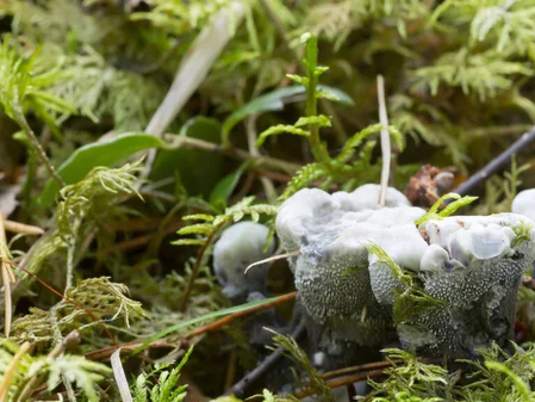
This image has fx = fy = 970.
1. I'm curious how long the pine needle @ (384,141) is.
Around 1 in.
